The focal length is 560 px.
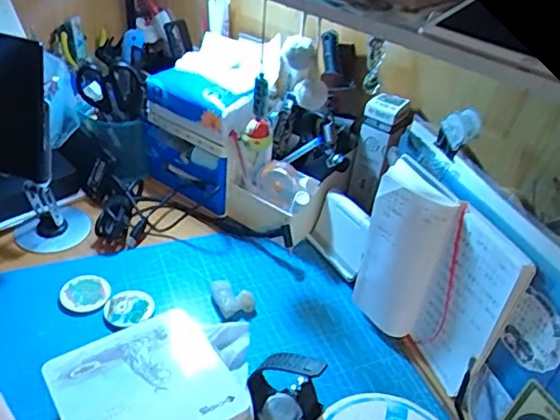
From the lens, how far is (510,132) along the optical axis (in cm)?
74.1

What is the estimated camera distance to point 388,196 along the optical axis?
1.941 ft

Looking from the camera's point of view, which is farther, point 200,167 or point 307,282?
point 200,167

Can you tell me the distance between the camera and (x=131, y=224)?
807 millimetres

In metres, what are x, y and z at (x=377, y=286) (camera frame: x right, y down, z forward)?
(0.115, 0.090, 0.661)

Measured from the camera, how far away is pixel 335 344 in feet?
2.16

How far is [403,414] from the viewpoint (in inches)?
20.89

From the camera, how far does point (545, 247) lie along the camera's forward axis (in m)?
0.47

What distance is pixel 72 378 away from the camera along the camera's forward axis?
1.718ft

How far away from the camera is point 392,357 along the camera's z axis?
2.135ft

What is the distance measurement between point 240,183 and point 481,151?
33.8cm

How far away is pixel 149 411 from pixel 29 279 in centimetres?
29.1

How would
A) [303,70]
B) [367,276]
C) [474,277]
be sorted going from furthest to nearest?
[303,70], [367,276], [474,277]

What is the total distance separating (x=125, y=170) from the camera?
0.88 metres

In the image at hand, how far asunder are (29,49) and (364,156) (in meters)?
0.47

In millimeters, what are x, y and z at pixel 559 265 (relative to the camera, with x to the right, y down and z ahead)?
(233, 46, 465)

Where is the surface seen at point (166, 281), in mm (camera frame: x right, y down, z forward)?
(-146, 92, 719)

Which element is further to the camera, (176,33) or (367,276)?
(176,33)

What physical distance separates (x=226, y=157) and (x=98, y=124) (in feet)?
0.69

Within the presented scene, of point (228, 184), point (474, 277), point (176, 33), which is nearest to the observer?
point (474, 277)

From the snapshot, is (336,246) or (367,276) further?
(336,246)

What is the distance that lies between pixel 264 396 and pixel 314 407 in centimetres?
7.2

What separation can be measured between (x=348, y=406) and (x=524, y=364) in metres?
0.17
